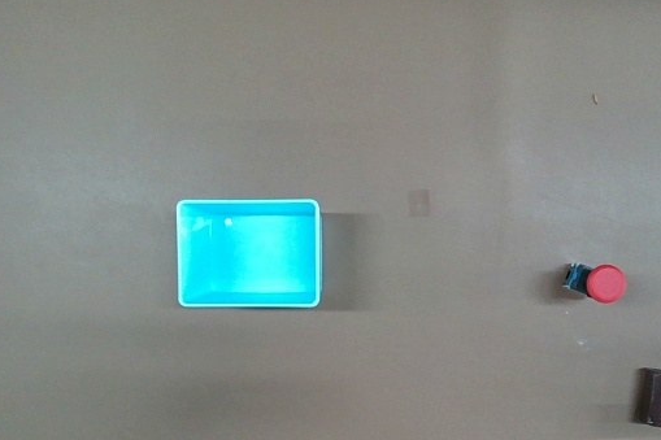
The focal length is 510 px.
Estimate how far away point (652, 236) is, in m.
0.566
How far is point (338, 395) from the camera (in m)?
0.579
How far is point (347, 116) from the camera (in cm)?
56.3
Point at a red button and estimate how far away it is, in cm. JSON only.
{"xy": [605, 281], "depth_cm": 49.5}
